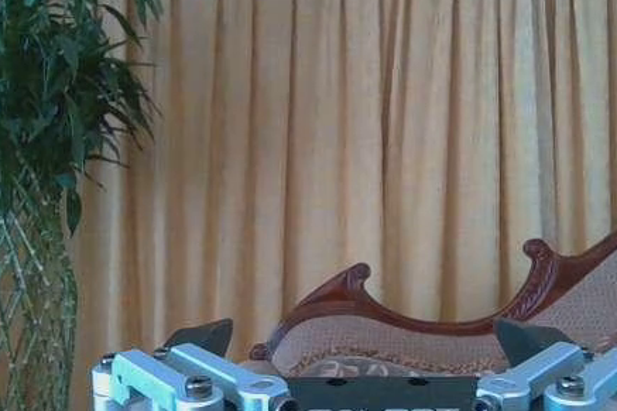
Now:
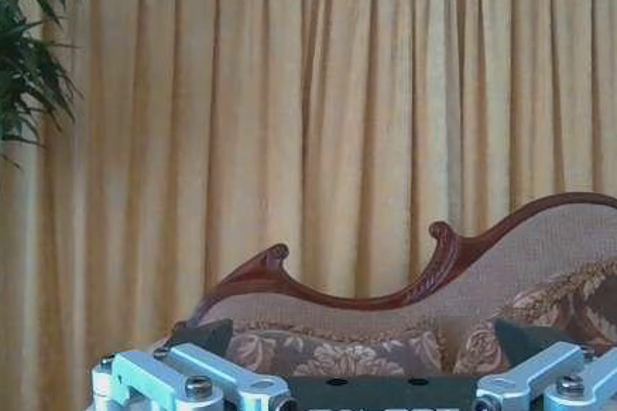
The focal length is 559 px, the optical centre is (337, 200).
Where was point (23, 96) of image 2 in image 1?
[106, 117]
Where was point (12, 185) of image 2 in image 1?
[95, 205]
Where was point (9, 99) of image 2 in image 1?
[92, 119]
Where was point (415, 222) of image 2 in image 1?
[505, 241]
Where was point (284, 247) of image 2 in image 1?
[365, 267]
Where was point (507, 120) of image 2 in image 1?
[606, 128]
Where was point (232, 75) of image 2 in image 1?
[309, 90]
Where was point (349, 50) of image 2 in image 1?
[430, 59]
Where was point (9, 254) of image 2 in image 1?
[93, 273]
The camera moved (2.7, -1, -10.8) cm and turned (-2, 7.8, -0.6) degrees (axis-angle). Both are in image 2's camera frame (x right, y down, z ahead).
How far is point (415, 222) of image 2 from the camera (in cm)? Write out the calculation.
In image 1: (505, 241)
Lens distortion: small
With the camera's turn undone = (505, 241) rotated by (2, -7.8, 0.6) degrees = (424, 222)
Disparity in x = 424 - 415 = 9 px, too small to triangulate
Depth ≈ 245.3 cm
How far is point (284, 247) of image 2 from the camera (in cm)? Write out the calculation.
In image 1: (365, 267)
Lens distortion: small
With the camera's turn undone = (365, 267) rotated by (2, -7.8, 0.6) degrees = (288, 247)
Disparity in x = 288 - 284 = 4 px, too small to triangulate
Depth ≈ 189.9 cm
